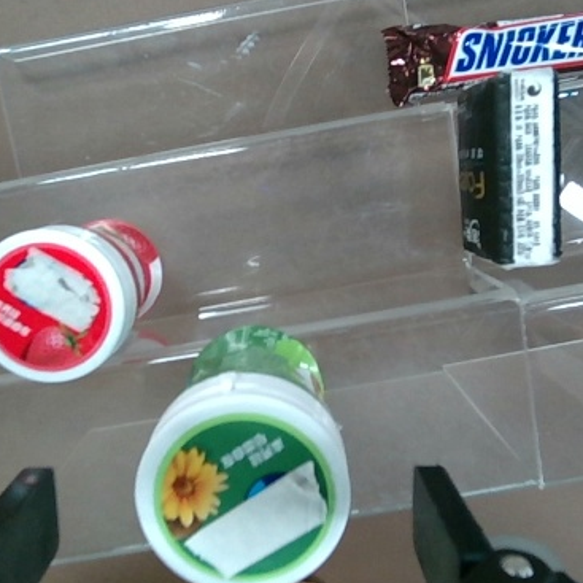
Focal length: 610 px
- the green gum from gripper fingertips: 0.004 metres.
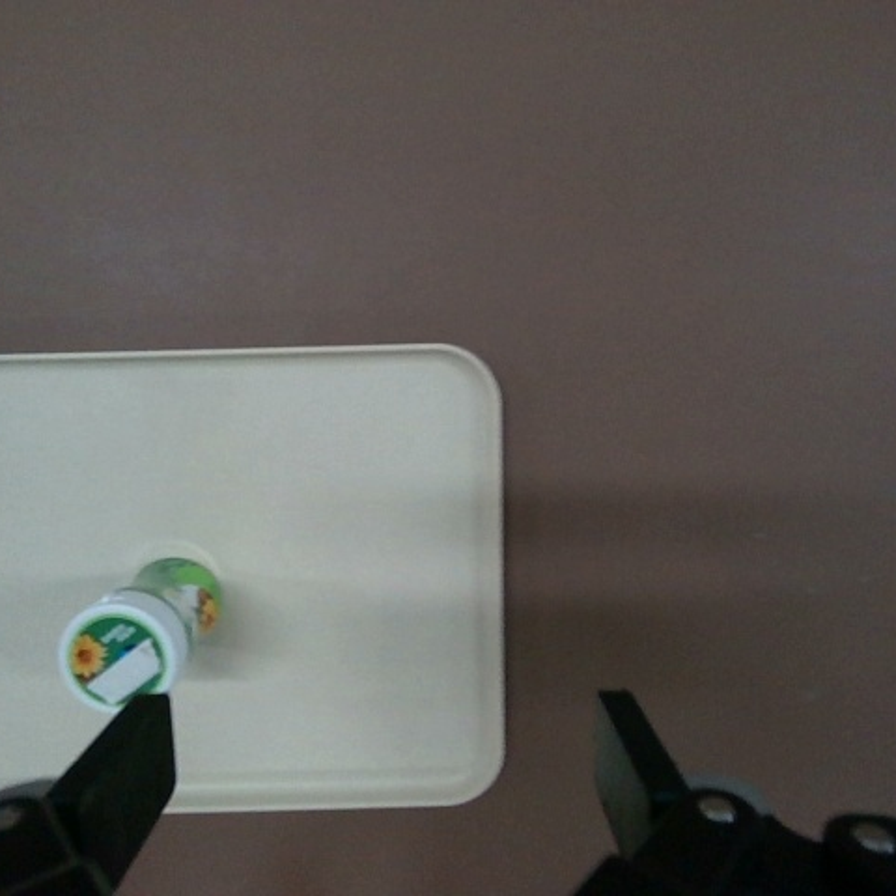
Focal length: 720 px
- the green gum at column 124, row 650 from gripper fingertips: 0.224 metres.
